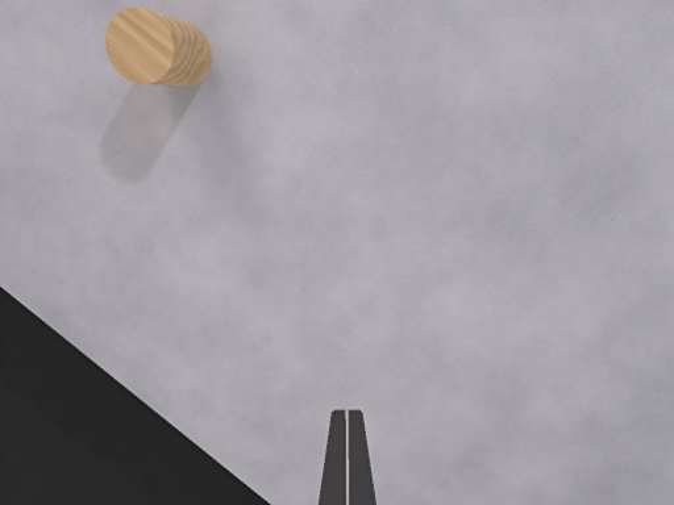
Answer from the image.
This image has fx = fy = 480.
Tell me how far it is between the cylinder at 157,49 and pixel 202,142.
~6.2 centimeters
I'd like the distance from the camera to pixel 51,438.
~58.9 centimeters
Along the viewing direction, how far away is pixel 274,57?
~24.0 centimeters
Tell me which of the cylinder at 157,49 and pixel 59,475 is more distant from the lens.
pixel 59,475
From this vantage point, how far off is pixel 494,364?
~27.9 centimeters
